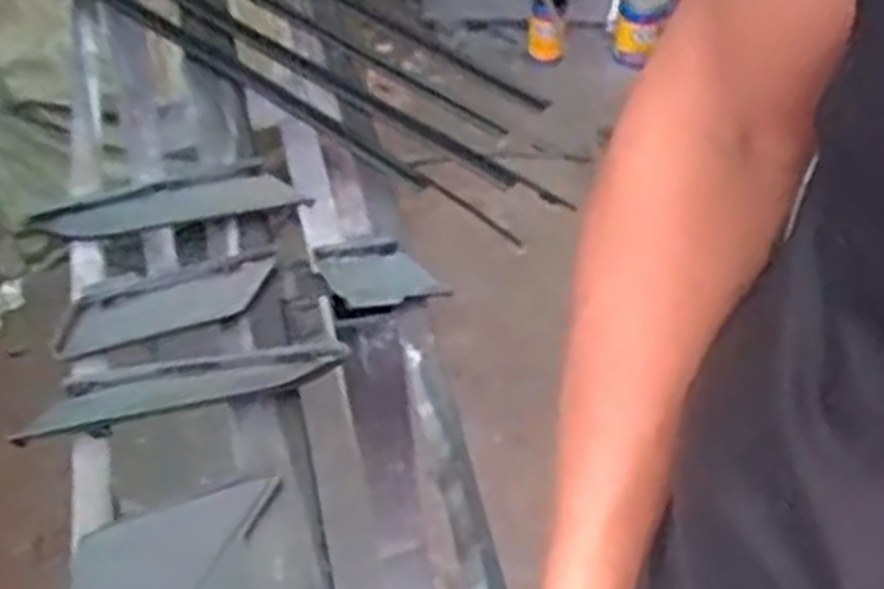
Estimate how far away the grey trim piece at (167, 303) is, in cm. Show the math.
Edges: (61, 339), (265, 282)
Real size: about 16.1 cm
Apparent size = sqrt((265 - 61)^2 + (339 - 282)^2) = 212 px
Focal length: about 1050 px
Distance from the camera = focal length * real size / apparent size = 1050 * 16.1 / 212 = 79.7 cm
